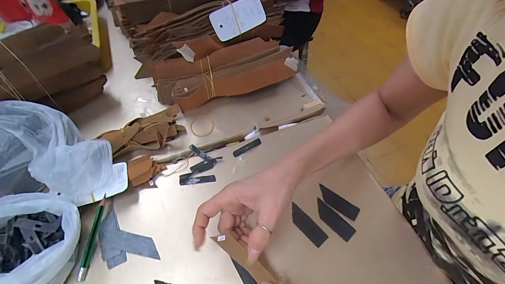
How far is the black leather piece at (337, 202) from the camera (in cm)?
36.8
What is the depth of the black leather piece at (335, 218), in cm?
35.3
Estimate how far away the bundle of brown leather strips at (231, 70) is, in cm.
47.6
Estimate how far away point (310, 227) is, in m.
0.344
